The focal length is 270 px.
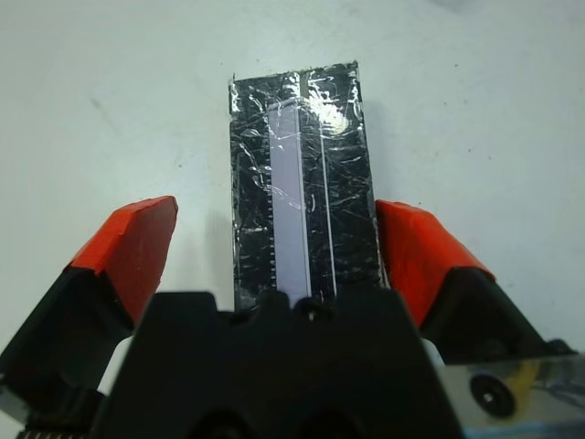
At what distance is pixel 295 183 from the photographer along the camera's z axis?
10.5cm

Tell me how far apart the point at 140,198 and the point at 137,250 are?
6.2cm

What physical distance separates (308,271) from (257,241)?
22 millimetres

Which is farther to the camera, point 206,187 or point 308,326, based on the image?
point 206,187

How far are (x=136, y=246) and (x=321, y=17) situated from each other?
144 mm

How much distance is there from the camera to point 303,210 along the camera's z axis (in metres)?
0.103

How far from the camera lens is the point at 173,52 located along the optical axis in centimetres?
15.0

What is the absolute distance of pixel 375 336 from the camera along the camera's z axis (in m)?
0.050

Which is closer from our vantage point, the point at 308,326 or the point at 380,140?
the point at 308,326

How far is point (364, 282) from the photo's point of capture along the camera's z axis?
0.098 m

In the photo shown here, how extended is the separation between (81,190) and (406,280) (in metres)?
0.161

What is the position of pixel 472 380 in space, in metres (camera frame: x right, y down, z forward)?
(0.034, 0.026, 0.047)

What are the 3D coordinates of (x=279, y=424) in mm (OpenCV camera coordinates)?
(1, 28, 39)

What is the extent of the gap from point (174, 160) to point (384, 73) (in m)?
0.112

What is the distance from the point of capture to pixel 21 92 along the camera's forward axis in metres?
0.160

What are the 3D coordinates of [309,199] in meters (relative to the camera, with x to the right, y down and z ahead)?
(0.013, -0.011, 0.104)

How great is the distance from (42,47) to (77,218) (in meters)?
0.114

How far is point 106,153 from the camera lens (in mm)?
147

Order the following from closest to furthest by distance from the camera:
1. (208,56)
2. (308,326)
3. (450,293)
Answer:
1. (308,326)
2. (450,293)
3. (208,56)

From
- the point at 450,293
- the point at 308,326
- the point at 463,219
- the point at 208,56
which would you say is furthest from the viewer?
the point at 208,56

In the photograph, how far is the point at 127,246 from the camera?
84 millimetres

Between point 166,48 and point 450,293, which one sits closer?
point 450,293

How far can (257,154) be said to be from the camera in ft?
0.357
